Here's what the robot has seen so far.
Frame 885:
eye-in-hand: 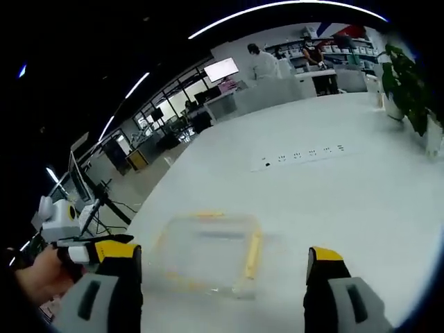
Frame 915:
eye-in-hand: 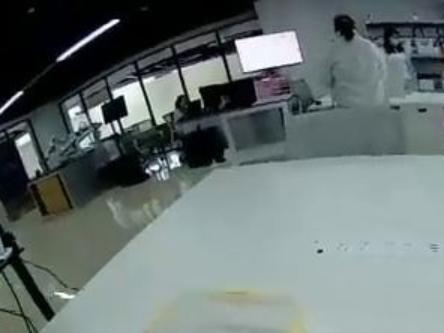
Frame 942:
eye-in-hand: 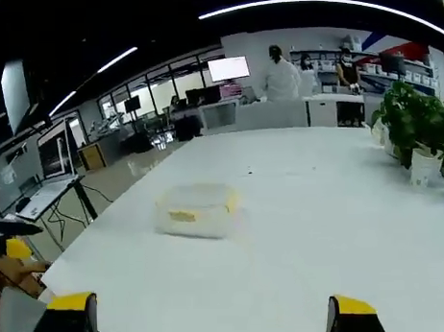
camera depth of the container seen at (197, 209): 16 in.
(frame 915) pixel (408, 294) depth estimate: 14 in.
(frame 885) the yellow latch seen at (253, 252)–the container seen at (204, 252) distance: 4 in.
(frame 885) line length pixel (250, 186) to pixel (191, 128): 181 in.
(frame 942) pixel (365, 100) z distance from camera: 88 in.
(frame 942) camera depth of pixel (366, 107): 89 in.
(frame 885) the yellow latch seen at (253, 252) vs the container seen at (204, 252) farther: The container.
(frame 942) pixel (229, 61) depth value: 110 in.
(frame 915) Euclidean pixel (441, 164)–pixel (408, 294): 25 in.
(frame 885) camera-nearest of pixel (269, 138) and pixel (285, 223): Pixel (285, 223).
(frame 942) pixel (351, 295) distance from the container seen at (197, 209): 13 in.
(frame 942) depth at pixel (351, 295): 8 in.
